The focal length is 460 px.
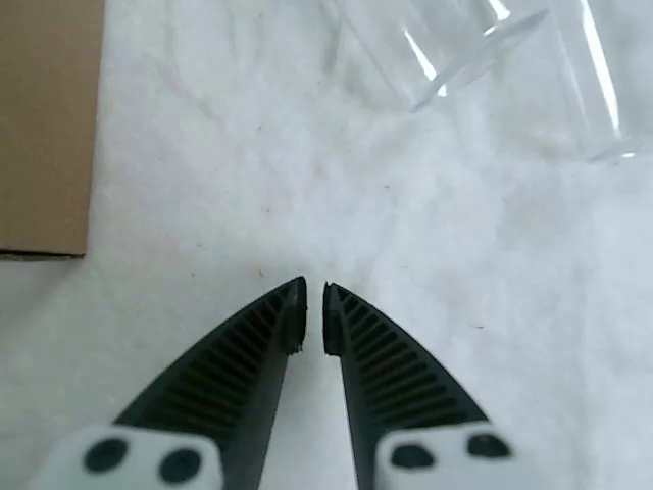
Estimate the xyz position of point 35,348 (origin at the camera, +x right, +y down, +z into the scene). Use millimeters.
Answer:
(-107, 37, 165)

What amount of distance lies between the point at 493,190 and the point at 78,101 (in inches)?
6.20

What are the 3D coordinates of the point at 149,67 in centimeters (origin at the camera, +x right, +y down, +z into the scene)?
(-7.2, -6.9, 17.9)

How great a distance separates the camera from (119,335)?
16.7cm

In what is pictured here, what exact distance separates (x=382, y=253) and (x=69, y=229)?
4.35 inches

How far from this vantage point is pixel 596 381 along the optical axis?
181 mm

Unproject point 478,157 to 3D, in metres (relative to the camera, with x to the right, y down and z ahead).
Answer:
(0.059, -0.036, 0.189)

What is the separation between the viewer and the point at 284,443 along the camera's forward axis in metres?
0.173

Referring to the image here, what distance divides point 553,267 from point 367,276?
7.5cm

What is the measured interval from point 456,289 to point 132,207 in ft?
0.422

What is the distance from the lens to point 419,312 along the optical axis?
0.182 meters

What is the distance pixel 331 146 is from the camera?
180mm

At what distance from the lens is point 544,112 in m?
0.192

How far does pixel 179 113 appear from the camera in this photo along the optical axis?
7.00 inches

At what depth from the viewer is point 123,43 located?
0.594ft

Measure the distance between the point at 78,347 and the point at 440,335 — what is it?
135 millimetres

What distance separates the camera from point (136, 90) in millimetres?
178

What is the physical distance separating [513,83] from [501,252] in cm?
7.1
